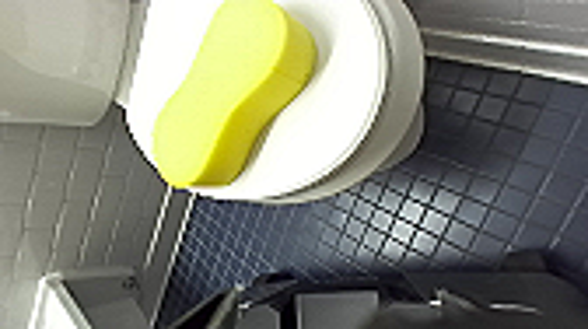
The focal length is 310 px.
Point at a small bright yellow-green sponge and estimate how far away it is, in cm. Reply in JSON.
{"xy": [250, 75], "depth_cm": 31.2}
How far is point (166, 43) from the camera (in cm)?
50.3
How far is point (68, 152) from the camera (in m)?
0.790
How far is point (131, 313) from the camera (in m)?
1.041
